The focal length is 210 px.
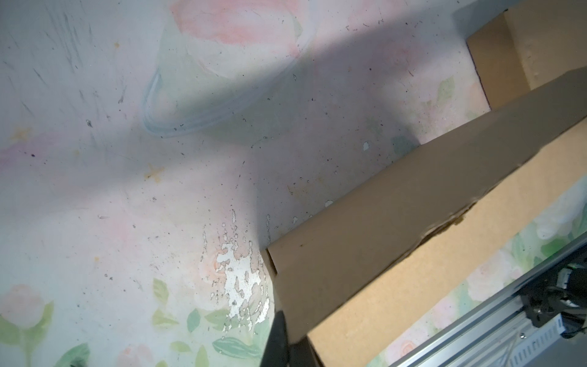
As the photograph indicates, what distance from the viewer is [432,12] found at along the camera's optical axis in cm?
32.8

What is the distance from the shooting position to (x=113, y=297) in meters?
0.246

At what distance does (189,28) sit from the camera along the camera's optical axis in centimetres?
26.0

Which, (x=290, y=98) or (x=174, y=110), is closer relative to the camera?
(x=174, y=110)

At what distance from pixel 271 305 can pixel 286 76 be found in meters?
0.293

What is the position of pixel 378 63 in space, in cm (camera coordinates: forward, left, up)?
(31.1, -14.2, 19.3)

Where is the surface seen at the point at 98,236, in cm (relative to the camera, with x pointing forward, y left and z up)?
(24.3, 22.1, -3.9)

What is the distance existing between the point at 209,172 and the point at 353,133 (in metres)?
0.211

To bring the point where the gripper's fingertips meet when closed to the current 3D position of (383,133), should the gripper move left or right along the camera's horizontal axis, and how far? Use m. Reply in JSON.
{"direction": "right", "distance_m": 0.150}

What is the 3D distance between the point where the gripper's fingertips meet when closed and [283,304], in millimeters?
6

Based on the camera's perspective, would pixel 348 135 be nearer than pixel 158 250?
No

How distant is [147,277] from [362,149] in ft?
1.084

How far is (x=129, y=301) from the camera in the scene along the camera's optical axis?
250 millimetres

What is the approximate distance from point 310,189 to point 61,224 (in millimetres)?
299

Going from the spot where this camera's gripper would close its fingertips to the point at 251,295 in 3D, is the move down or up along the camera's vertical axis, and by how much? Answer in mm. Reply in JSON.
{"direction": "down", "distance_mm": 69}

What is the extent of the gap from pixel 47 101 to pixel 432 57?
0.523m

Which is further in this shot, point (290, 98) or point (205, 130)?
point (290, 98)

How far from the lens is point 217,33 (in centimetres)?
26.6

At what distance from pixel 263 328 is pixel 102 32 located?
0.396 m

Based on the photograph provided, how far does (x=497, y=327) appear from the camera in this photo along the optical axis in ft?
1.183

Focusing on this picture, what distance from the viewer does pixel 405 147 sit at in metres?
0.321

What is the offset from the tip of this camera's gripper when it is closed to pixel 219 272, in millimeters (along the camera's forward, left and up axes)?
(175, 85, -36)

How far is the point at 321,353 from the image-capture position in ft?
0.261

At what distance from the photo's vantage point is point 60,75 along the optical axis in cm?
23.5

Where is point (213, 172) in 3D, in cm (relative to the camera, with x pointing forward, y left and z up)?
(26.7, 9.3, 3.3)
